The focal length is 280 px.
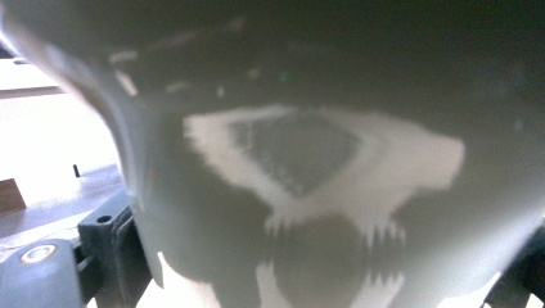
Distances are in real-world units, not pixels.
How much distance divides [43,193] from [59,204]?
0.642 feet

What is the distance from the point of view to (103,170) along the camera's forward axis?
193.7 cm

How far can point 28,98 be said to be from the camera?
1.097m

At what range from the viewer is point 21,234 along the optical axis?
52.38 inches

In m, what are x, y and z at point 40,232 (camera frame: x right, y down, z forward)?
(-1.124, 0.389, 1.344)

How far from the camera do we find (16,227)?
1371mm

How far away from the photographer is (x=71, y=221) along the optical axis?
142.5cm

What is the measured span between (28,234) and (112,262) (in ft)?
5.700

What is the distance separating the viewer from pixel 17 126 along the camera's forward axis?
1110mm

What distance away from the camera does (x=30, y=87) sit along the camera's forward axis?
1.085 metres

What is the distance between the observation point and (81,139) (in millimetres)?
1256

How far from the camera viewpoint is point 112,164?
6.626 feet

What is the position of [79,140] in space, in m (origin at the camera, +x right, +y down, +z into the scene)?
(-0.870, -0.058, 1.251)

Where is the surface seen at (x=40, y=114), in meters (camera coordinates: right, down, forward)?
(-0.950, -0.159, 1.136)
